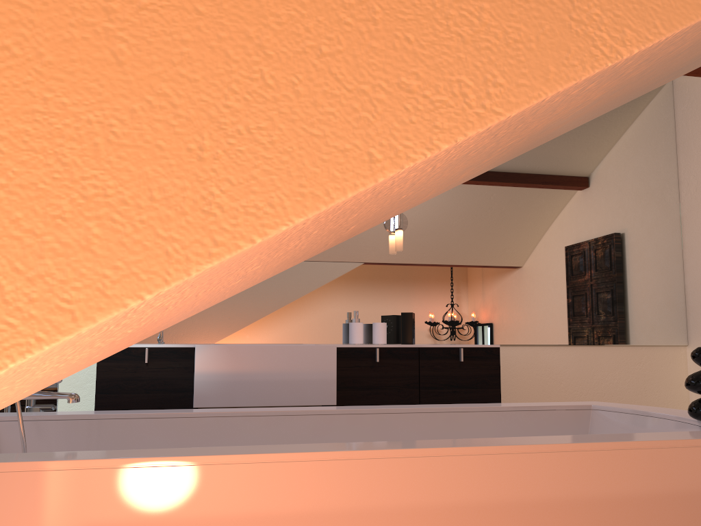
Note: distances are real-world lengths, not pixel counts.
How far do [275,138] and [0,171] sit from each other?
14 centimetres

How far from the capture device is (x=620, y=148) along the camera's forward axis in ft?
12.0

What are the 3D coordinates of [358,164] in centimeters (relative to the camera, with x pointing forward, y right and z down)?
(33, 0, -7)

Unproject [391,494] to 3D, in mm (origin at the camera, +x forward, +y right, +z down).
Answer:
(1220, 82, 416)

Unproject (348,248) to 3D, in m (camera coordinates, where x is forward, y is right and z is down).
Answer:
(3.25, -0.01, -0.21)

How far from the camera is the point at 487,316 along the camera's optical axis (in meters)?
3.36

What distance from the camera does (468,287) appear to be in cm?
336

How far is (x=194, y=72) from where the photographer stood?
1.05ft

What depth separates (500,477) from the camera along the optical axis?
4.15 feet

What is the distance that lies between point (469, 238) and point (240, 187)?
3.17m

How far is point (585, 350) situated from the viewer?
3.47 m

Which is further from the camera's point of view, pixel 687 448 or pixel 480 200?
pixel 480 200

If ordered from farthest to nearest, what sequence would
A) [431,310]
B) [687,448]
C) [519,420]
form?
1. [431,310]
2. [519,420]
3. [687,448]

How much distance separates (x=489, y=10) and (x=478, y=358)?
8.82 ft

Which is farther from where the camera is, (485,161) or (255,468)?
(255,468)

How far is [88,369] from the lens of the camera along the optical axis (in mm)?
2952

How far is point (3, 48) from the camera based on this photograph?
11.9 inches

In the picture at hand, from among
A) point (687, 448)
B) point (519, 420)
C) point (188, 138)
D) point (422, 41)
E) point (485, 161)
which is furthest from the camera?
point (519, 420)

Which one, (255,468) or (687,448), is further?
(687,448)

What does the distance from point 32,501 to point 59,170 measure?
1.00m

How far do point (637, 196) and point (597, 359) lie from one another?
102cm

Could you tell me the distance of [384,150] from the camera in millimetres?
334

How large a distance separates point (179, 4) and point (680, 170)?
4011 mm
